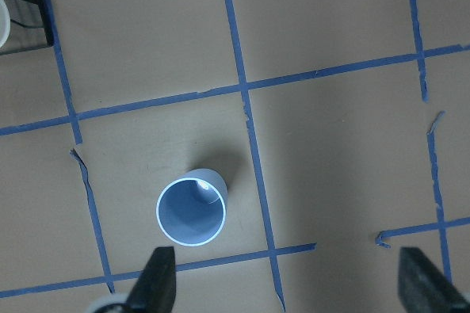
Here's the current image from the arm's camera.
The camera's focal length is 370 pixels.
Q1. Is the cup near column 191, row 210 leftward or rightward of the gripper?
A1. left

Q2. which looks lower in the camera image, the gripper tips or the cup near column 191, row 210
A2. the gripper tips

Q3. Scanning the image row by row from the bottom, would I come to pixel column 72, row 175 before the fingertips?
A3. no

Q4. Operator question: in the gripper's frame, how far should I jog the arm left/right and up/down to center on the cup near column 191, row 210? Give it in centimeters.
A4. left: 10.1 cm, down: 9.5 cm

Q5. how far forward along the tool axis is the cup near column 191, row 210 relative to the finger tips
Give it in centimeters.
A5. 32.2 cm

